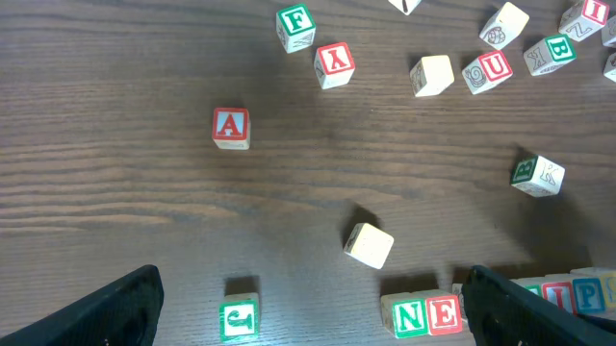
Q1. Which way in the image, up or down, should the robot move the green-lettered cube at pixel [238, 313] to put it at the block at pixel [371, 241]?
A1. up

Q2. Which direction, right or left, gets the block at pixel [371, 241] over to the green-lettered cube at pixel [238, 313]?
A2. left

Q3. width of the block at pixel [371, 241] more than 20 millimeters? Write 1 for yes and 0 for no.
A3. 1

